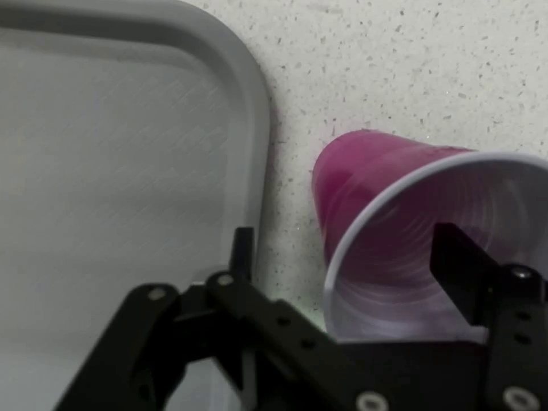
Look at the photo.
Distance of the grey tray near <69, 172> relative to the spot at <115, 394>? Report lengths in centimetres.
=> 17.2 cm
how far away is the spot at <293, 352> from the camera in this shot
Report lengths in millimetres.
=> 82 mm
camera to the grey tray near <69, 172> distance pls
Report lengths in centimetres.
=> 22.0 cm
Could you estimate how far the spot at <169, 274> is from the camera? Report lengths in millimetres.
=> 249 mm
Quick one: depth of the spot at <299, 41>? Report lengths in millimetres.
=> 213 mm
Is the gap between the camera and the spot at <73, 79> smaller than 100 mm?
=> nope
